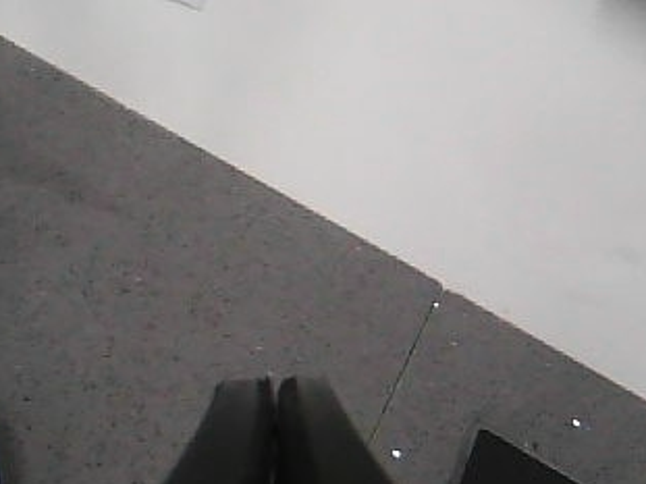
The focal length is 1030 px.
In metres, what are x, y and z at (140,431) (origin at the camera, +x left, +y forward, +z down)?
(0.104, 0.595, 0.108)

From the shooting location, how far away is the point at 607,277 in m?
0.712

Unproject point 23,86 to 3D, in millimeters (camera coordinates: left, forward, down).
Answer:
(224, 765, -117)

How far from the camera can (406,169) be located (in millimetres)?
717

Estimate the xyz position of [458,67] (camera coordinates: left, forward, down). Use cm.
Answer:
(-8.6, 65.6, -11.1)

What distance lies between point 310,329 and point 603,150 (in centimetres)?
22.1

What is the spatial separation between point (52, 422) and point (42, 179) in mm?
196

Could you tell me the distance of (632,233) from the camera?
0.683 m

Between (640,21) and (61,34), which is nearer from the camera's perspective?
(640,21)

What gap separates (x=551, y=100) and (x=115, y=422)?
328 millimetres

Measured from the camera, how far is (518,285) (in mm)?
743

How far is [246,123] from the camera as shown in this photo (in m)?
0.740

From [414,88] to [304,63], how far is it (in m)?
0.077

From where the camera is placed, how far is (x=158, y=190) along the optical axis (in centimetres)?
73.8

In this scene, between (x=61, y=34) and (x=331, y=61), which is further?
(x=61, y=34)

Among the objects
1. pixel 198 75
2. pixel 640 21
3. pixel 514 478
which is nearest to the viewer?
pixel 640 21

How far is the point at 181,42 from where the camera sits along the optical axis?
2.349 ft

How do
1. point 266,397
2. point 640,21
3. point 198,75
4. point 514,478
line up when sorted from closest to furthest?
1. point 266,397
2. point 640,21
3. point 514,478
4. point 198,75

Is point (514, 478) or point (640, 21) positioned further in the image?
point (514, 478)

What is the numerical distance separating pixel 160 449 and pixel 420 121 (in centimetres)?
27.2

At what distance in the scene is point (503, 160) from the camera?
686 mm

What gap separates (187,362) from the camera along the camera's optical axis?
2.105 feet

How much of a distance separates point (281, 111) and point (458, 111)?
12.7cm
